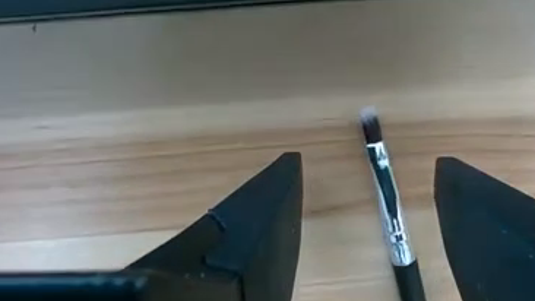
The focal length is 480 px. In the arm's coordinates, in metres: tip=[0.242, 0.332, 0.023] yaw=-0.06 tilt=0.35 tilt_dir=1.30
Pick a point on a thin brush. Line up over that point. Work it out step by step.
Thin brush: at (405, 268)
Going straight down, the gripper lands at: (369, 172)
Gap right in the image ≈ 0.009 m
Gap up in the image ≈ -0.023 m
Image right, in the arm's axes = (cos(yaw), sin(yaw)) = (cos(-0.06), sin(-0.06)) = (0.998, -0.060)
Image up, in the arm's axes = (-sin(yaw), cos(yaw)) = (0.060, 0.998)
Move = gap right · image right + gap up · image up = 0.009 · (0.998, -0.060) + (-0.023) · (0.060, 0.998) = (0.008, -0.023) m
New position = tip + move = (0.242, 0.332) + (0.008, -0.023) = (0.250, 0.309) m
Distance to move = √(0.008² + (-0.023)²) = 0.024 m
Lined up before moving (within 0.02 m)? 0.024 ≥ 0.02, so no
